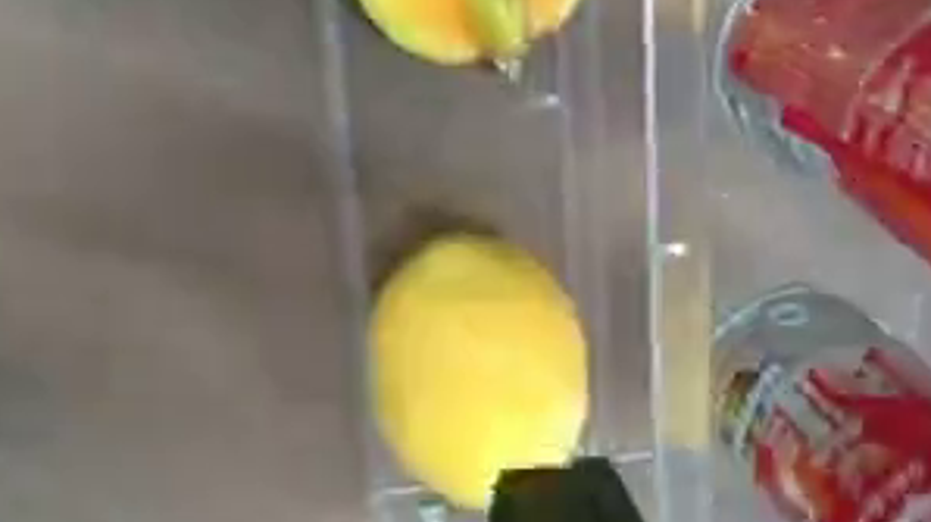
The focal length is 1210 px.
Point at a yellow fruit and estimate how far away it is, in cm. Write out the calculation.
Position in the image: (482, 370)
Edges: (375, 420), (573, 307)
Apparent span = sqrt((573 - 375)^2 + (420 - 307)^2) = 228 px
True span ≈ 6.8 cm
Distance from the camera = focal length * true span / apparent span = 1210 * 6.8 / 228 = 36.1 cm
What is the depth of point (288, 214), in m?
0.38
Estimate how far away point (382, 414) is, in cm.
36.3
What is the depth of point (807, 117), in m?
0.25
